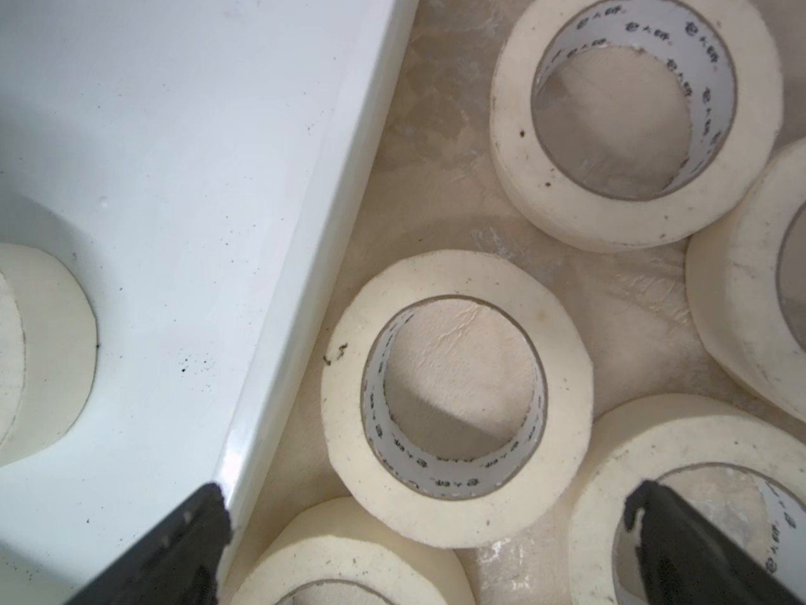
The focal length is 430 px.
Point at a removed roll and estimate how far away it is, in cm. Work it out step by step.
Position in the image: (654, 2)
Edge pixels: (492, 101), (781, 101)
Span in pixels = 781 - 492 = 289 px
Actual span ≈ 11.4 cm
Depth = focal length · actual span / span in pixels = 430 · 11.4 / 289 = 17.0 cm
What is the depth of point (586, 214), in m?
0.178
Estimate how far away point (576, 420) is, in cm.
17.6
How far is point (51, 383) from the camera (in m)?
0.222
